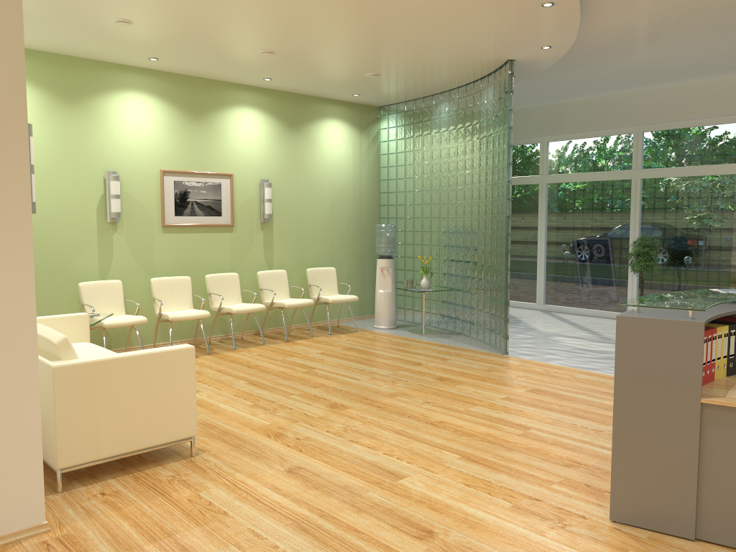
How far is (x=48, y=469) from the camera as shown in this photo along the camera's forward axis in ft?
13.1

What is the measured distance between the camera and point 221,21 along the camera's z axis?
576 centimetres

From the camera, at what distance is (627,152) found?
9.88 metres

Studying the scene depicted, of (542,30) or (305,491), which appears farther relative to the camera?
(542,30)

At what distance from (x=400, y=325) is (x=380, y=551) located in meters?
6.58

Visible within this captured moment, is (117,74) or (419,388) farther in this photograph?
(117,74)

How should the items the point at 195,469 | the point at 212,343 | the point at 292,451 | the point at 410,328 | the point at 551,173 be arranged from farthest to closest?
the point at 551,173 → the point at 410,328 → the point at 212,343 → the point at 292,451 → the point at 195,469

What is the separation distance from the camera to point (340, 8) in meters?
5.43

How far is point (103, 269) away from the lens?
24.1 feet

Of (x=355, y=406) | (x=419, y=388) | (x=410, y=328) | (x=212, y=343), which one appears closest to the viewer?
(x=355, y=406)

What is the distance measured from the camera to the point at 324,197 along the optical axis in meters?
9.45

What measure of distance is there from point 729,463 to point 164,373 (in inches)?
125

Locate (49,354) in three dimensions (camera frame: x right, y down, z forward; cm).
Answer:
(-194, 48, 387)

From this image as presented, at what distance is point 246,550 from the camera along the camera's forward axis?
119 inches

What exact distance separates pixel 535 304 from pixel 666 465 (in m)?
8.24

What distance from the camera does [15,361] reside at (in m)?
3.06

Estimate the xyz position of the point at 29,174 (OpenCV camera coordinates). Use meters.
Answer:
(-1.62, -0.49, 3.04)

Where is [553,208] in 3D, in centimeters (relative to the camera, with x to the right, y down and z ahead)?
(316, -115, 1089)

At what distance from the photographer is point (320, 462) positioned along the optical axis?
13.5ft

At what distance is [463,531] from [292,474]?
3.91ft

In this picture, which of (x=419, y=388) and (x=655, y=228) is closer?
(x=419, y=388)

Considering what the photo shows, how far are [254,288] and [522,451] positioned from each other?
5229 millimetres

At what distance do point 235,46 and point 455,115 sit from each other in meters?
3.32
